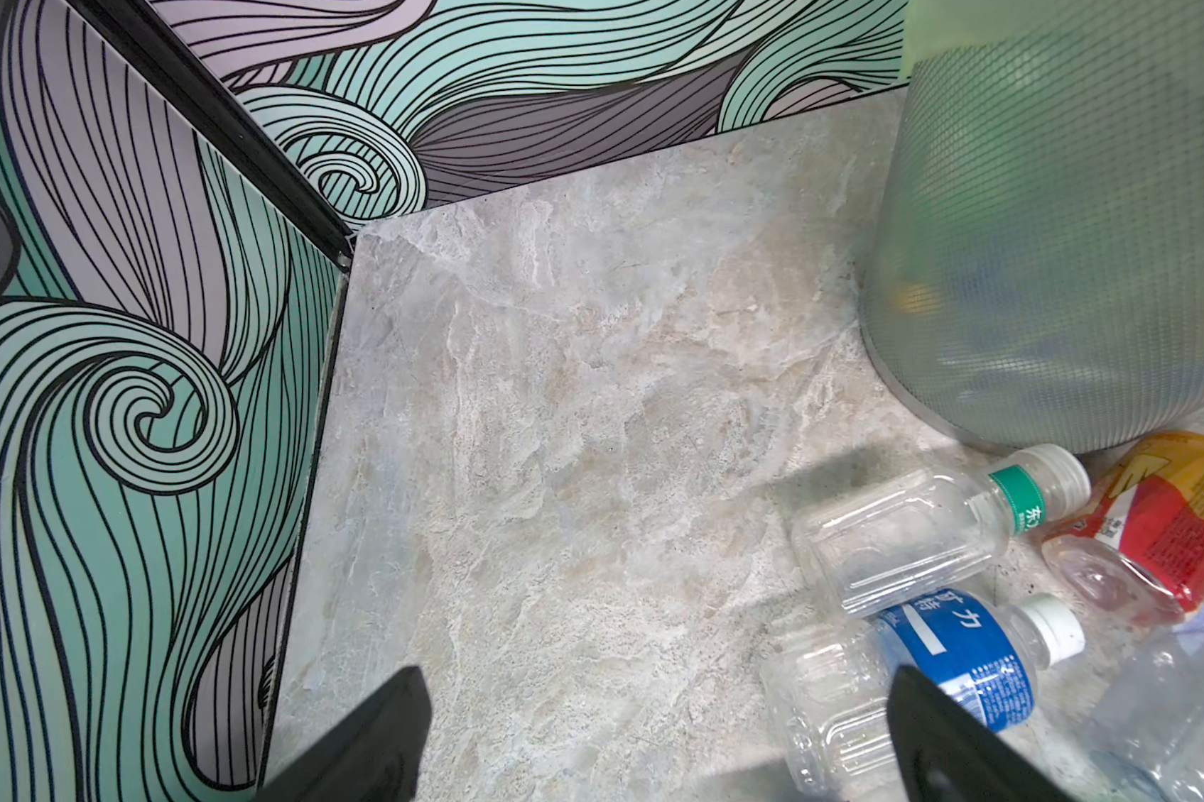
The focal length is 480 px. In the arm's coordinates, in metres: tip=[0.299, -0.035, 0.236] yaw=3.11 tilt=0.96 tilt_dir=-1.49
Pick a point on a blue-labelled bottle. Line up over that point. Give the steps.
Blue-labelled bottle: pixel (945, 651)
Going straight down, the gripper lands at: (718, 672)
Offset right in the image ≈ 0.114 m
Offset up in the image ≈ 0.009 m
Image right, in the arm's axes = (cos(yaw), sin(yaw)) = (cos(3.11), sin(3.11)) = (-1.000, 0.032)
Image up, in the arm's axes = (-sin(yaw), cos(yaw)) = (-0.032, -1.000)
Move = offset right × image right + offset up × image up = 0.114 × (-1.000, 0.032) + 0.009 × (-0.032, -1.000) = (-0.114, -0.005) m
New position = tip + move = (0.299, -0.035) + (-0.114, -0.005) = (0.185, -0.040) m
Distance to move = √((-0.114)² + (-0.005)²) = 0.114 m
Lined up before moving (within 0.02 m)? 0.114 ≥ 0.02, so no
